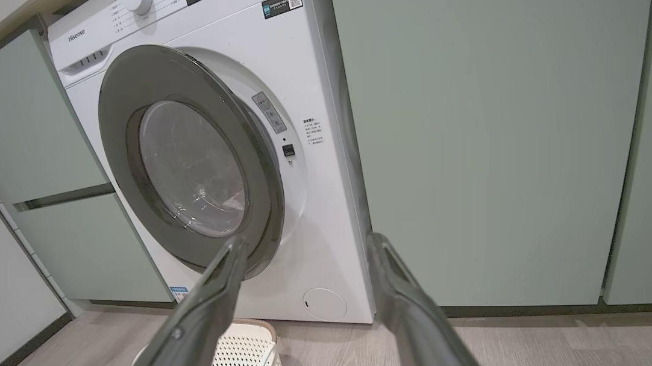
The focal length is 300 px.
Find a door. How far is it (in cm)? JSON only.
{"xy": [120, 105], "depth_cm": 61.6}
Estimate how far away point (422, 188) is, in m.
0.542
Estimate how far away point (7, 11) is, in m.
0.595
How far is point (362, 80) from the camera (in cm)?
48.7
